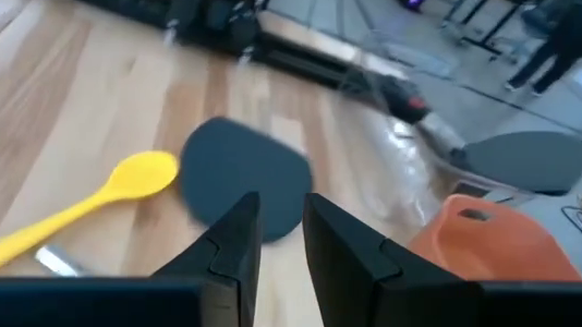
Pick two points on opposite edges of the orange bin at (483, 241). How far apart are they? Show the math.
Actual span ≈ 14.6 cm
Edge pixels: (427, 226), (573, 266)
Span in the image = √((573 − 427)² + (266 − 226)²) = 151 px
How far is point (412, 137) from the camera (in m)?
0.55
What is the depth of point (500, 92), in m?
3.64
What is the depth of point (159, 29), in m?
0.48
